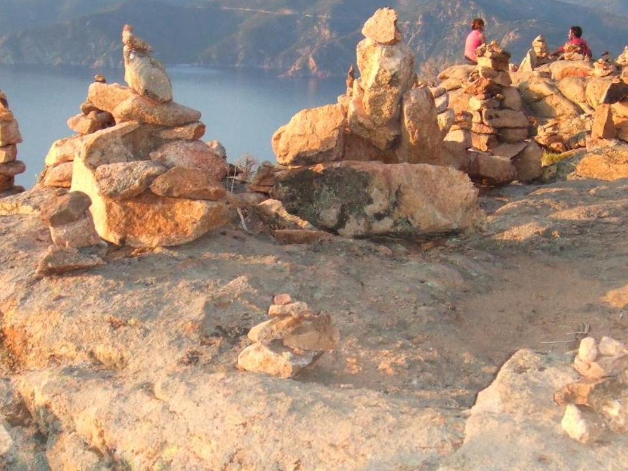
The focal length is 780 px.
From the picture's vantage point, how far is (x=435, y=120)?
12204mm

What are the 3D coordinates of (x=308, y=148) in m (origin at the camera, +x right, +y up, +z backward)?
(-0.09, 1.29, -11.53)

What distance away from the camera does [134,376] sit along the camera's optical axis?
5972mm

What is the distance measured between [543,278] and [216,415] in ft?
17.7

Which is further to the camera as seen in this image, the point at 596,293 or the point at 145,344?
the point at 596,293

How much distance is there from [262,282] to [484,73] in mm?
11329

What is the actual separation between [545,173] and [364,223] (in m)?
8.18

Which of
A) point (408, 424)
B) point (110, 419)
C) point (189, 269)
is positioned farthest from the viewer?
point (189, 269)

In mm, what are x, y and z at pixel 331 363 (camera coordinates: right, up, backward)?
(145, -996, -6304)

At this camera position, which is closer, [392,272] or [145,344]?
[145,344]

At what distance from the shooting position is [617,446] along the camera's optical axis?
409 cm

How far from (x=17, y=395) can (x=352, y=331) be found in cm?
274

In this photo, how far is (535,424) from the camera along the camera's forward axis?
435 cm

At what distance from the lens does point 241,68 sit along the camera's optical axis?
78127mm

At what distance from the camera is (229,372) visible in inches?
225

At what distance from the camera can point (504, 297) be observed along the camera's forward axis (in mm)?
8575

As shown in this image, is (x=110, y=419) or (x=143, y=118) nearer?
(x=110, y=419)

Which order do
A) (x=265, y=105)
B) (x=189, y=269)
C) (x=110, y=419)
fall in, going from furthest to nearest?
(x=265, y=105) → (x=189, y=269) → (x=110, y=419)

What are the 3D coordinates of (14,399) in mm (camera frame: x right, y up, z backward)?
(-2251, -1216, -6121)

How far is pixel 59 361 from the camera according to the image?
6.83 metres

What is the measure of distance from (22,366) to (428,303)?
3.83 metres

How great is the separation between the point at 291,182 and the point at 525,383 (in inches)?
254

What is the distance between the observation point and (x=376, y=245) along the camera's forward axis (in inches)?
393
